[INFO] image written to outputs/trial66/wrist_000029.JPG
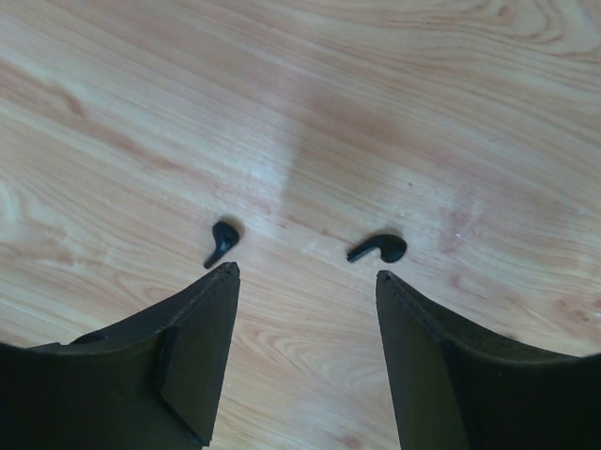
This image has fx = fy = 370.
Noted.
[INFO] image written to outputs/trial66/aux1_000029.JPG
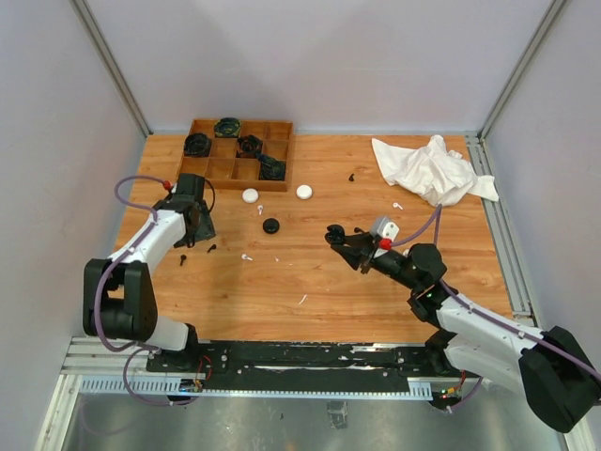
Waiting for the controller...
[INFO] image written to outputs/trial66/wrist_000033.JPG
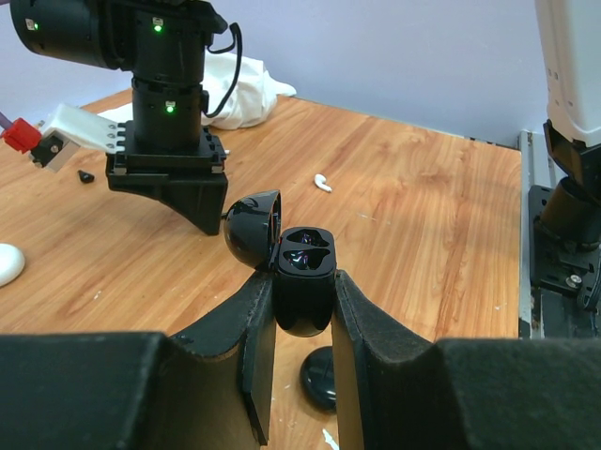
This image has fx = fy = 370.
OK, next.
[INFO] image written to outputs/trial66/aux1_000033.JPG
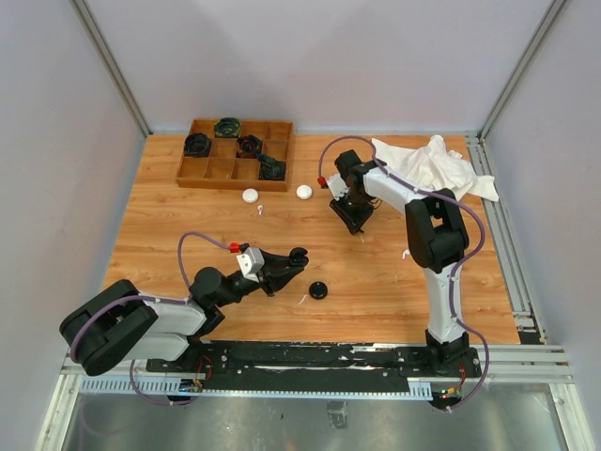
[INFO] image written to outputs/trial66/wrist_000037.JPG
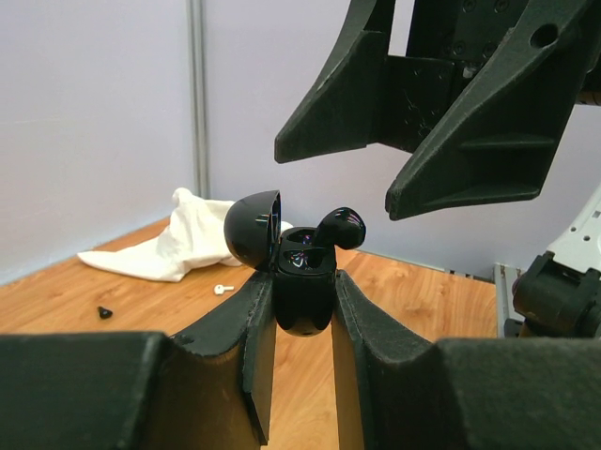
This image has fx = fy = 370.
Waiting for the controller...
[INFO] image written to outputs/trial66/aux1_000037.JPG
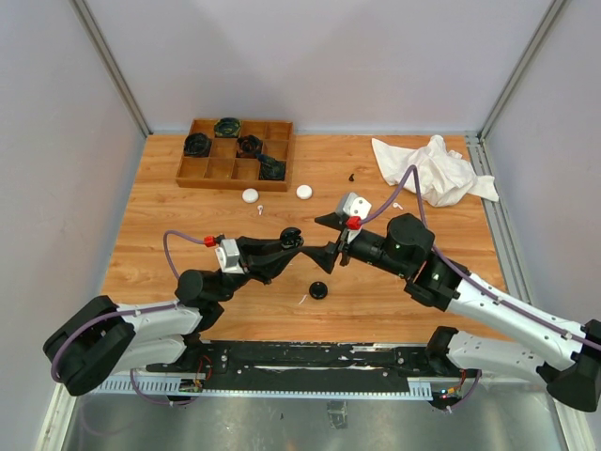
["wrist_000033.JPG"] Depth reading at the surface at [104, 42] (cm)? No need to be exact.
26

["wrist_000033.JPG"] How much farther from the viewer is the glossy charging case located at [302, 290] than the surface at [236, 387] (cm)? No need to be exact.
5

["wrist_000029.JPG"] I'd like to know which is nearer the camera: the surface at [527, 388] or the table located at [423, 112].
surface at [527, 388]

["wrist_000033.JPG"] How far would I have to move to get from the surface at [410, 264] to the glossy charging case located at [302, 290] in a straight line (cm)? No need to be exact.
29

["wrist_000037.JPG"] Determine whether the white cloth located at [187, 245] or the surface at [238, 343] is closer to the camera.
surface at [238, 343]

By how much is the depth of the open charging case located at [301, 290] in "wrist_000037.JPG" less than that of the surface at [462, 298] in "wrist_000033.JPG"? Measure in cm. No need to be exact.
24

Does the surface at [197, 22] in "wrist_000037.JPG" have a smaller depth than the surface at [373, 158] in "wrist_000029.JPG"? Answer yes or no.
No

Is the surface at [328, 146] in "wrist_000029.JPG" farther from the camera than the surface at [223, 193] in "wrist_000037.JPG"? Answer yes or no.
No

